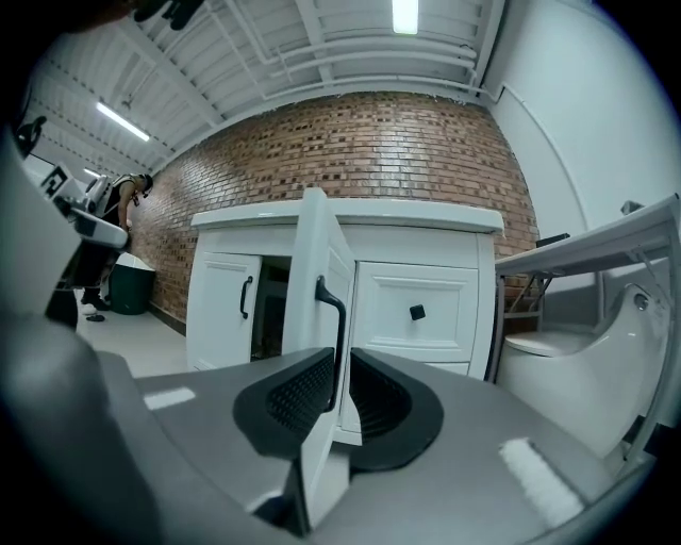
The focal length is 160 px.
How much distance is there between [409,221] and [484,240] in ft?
0.66

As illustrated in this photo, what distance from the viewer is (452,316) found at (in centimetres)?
30.7

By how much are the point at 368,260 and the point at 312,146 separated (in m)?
1.17

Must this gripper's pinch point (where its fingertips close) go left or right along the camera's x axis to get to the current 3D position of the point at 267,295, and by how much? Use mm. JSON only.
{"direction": "left", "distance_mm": 205}

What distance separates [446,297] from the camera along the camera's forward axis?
0.32m

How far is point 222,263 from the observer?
0.46m

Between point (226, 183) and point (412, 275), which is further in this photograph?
point (226, 183)

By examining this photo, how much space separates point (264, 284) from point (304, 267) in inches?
15.22

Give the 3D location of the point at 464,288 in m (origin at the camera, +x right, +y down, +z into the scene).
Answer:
(0.276, 0.041, 0.309)

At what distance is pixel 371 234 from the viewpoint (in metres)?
0.38

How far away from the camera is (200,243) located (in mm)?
503

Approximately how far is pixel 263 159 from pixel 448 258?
59.47 inches

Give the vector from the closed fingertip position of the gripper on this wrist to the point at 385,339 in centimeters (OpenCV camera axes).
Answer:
(10.4, 9.7, 22.4)

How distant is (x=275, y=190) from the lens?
103.3cm

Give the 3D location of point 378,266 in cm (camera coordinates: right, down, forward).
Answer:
(8.3, -0.9, 35.6)

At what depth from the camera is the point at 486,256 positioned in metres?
0.31

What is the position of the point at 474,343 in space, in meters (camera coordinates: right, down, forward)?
(0.302, 0.166, 0.287)

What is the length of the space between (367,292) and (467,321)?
24.1 cm

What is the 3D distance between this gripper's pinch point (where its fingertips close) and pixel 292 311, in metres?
0.04

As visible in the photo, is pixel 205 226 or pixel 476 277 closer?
pixel 476 277

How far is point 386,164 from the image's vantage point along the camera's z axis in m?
0.88

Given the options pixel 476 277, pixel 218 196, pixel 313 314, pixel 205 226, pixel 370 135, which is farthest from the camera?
pixel 218 196

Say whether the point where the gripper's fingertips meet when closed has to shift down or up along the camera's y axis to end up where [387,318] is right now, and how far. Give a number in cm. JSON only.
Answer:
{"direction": "down", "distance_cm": 5.2}

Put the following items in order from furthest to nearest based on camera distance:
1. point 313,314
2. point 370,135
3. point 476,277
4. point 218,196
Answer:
point 218,196
point 370,135
point 476,277
point 313,314

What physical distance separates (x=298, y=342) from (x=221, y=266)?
1.692 ft

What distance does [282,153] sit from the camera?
3.543ft

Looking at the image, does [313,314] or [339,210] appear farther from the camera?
[339,210]
